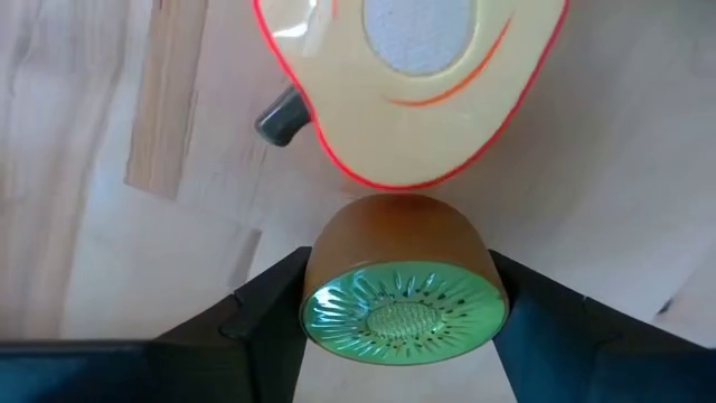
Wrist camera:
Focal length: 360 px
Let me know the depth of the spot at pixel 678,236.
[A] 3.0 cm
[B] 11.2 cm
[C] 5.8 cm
B
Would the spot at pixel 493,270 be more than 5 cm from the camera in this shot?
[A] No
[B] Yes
B
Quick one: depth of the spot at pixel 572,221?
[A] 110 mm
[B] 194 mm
A
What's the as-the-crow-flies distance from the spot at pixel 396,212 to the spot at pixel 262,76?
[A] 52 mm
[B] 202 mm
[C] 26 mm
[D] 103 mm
A
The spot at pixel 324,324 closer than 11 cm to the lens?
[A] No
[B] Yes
B
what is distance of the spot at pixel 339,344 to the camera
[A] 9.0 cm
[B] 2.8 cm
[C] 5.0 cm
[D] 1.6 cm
A
